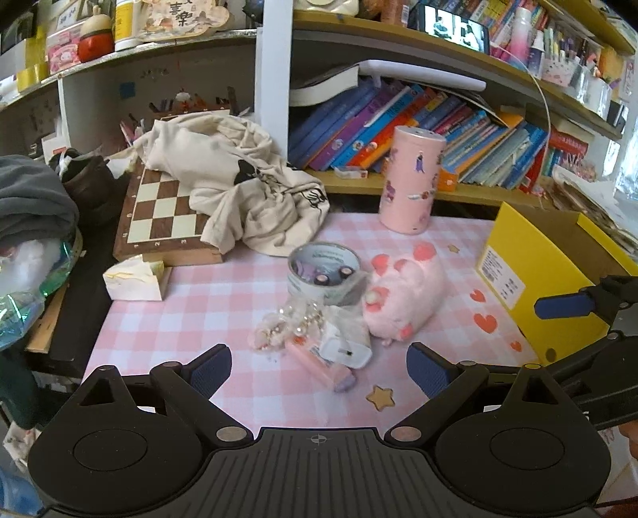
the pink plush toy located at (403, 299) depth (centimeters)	27
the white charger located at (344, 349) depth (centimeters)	25
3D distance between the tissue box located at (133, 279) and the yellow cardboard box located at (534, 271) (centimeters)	48
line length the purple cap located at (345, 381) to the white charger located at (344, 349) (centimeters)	3
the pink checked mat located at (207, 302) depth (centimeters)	33
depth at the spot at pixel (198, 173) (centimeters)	32
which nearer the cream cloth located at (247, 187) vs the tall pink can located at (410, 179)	cream cloth
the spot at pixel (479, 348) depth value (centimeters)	30
